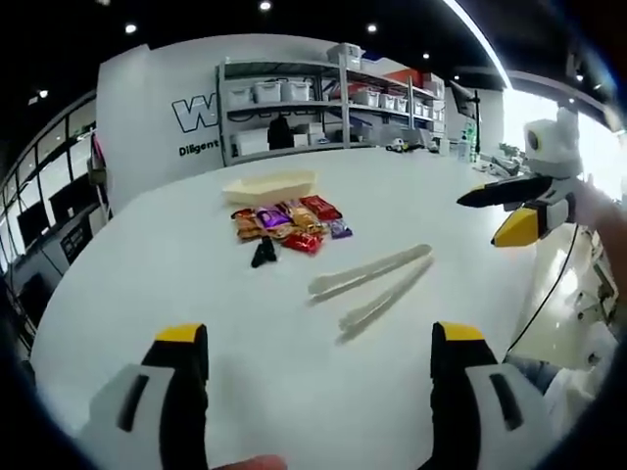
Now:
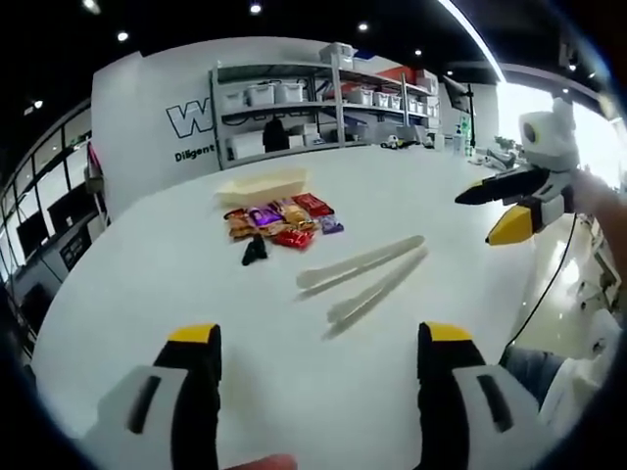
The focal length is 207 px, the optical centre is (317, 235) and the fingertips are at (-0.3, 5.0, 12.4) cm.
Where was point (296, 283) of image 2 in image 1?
[307, 289]
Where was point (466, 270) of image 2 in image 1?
[470, 279]
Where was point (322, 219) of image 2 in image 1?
[331, 224]
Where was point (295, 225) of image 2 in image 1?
[304, 228]
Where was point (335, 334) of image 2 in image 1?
[345, 340]
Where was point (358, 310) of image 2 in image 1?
[368, 317]
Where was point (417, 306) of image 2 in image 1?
[425, 314]
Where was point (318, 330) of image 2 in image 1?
[328, 337]
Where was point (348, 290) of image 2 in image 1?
[357, 297]
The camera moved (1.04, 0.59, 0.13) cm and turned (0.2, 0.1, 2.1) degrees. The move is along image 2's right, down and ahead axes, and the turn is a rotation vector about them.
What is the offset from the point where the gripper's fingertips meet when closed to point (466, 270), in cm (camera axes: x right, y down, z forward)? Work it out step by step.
Same point in image 1: (470, 279)
Lens distortion: too large to triangulate
Estimated depth ≈ 16.3 cm
Right of the camera ≈ 14.7 cm
Down from the camera ≈ 3.5 cm
Offset = (right, down, depth) − fingertips = (14.7, 3.5, 16.3) − (-0.3, 5.0, 12.4) = (15.0, -1.5, 3.9) cm
Would the fingertips close on that exact spot? no
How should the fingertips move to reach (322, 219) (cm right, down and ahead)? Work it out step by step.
Same point in image 1: (331, 224)
Lens distortion: small
With the camera's turn undone = (331, 224) rotated by (-0.2, -0.1, -2.1) degrees = (330, 224)
Parallax in x = 330 − 322 = 8 px, too small to triangulate
Estimated depth ≈ 27.8 cm
Right of the camera = (x − centre x) × depth / focal length = (322 − 317) × 27.8 / 207 = 0.7 cm
Down from the camera = (y − centre y) × depth / focal length = (219 − 235) × 27.8 / 207 = -2.1 cm
Offset = (right, down, depth) − fingertips = (0.7, -2.1, 27.8) − (-0.3, 5.0, 12.4) = (1.0, -7.1, 15.4) cm
Would the fingertips close on that exact spot? no
